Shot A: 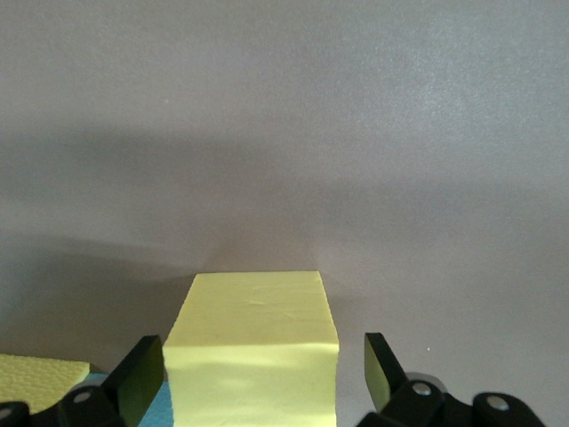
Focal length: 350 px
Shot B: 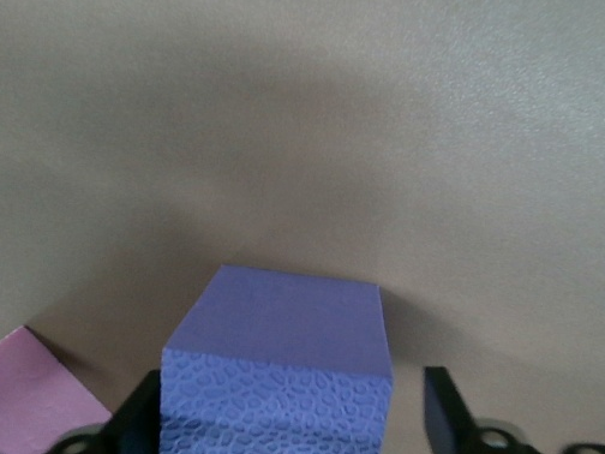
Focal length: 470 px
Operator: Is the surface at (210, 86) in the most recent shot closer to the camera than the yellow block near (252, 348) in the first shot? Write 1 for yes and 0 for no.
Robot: 0
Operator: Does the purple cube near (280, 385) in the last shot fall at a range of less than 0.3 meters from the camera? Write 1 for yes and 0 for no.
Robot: 1
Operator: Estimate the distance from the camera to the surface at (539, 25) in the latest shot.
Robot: 0.142 meters
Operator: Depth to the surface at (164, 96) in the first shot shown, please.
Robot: 0.154 meters
